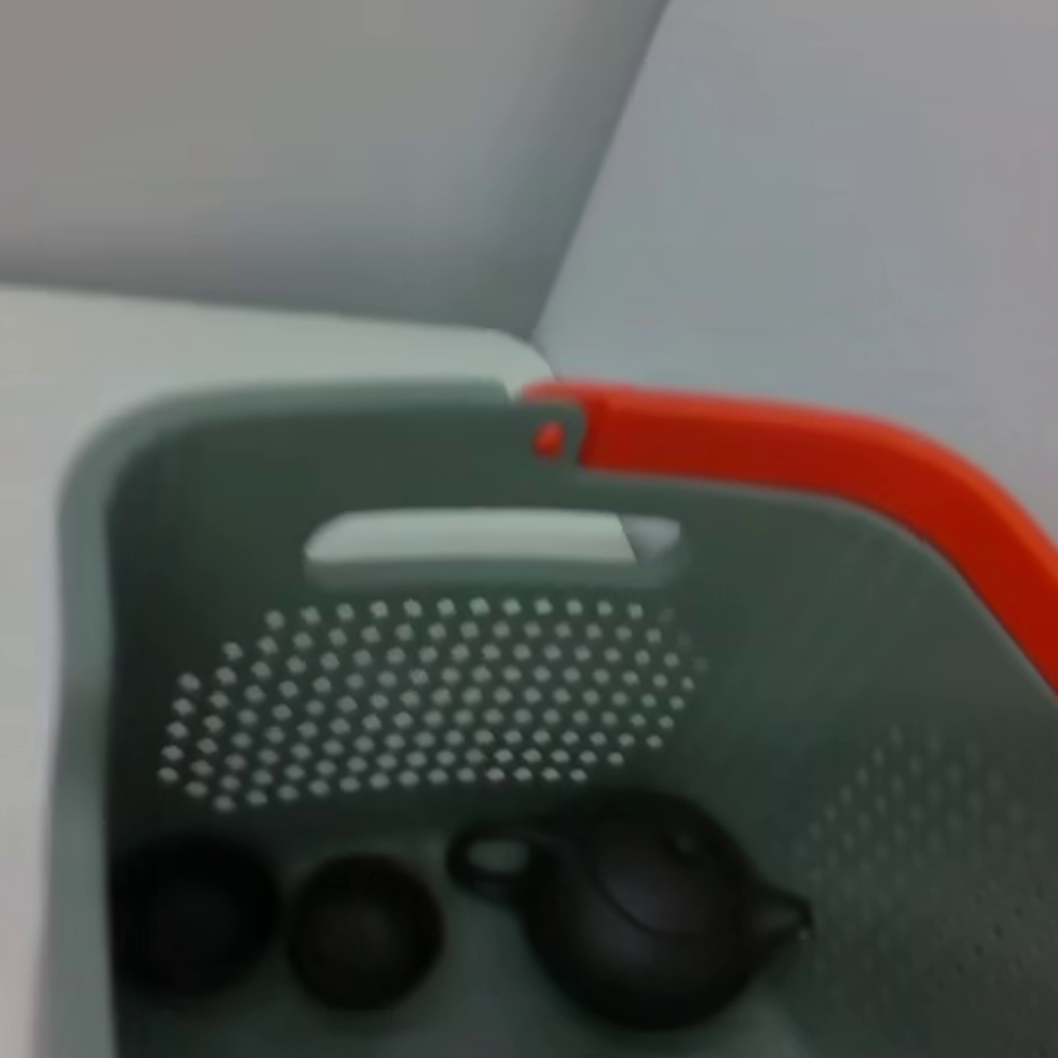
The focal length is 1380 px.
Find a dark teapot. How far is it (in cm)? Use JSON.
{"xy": [646, 910], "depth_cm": 41.8}
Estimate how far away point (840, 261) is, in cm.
50.9
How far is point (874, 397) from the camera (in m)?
0.493
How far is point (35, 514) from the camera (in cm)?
52.1
